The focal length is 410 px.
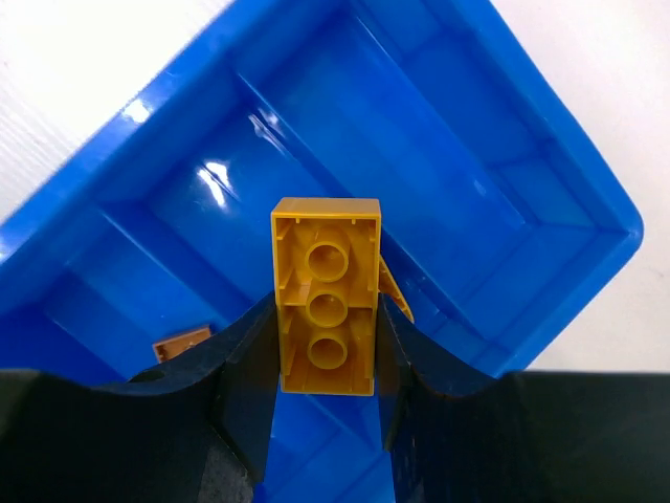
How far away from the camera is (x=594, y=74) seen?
0.880 ft

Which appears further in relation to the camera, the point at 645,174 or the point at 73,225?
the point at 645,174

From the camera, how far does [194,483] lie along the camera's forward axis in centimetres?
6.7

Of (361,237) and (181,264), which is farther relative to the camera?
(181,264)

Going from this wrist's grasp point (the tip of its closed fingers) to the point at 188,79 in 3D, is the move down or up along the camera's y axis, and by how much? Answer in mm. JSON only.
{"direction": "up", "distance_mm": 81}

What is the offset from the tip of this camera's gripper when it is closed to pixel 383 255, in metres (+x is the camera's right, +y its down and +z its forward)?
(0.030, -0.015, 0.101)

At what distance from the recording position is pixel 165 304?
0.23 m

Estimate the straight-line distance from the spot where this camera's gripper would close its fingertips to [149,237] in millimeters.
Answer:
98

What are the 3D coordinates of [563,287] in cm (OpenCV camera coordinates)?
(10.8, 1.9, 20.0)

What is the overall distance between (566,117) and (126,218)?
0.665 ft

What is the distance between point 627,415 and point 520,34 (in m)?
0.28

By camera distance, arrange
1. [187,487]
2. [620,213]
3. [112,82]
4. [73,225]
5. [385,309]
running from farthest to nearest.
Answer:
[112,82] > [620,213] > [73,225] > [385,309] > [187,487]

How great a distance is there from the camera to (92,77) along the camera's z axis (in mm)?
216

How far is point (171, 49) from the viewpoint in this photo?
221 mm

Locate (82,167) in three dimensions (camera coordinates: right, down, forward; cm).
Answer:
(-9.4, -2.9, 14.6)

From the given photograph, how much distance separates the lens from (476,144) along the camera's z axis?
0.785 feet

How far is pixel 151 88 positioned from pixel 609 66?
0.28 m

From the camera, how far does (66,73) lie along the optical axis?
213 millimetres

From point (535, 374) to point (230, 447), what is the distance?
0.06m

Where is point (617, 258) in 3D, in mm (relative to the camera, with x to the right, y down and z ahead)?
(130, 5, 194)

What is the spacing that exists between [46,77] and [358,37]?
0.551ft

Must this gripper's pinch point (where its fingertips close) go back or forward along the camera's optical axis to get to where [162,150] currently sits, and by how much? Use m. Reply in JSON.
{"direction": "forward", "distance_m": 0.035}

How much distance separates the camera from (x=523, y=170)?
222mm

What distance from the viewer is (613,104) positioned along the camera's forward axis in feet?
0.90

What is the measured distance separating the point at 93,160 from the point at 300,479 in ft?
0.67

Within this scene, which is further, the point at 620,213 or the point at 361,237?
the point at 620,213

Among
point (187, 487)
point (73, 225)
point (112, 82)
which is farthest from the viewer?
point (112, 82)
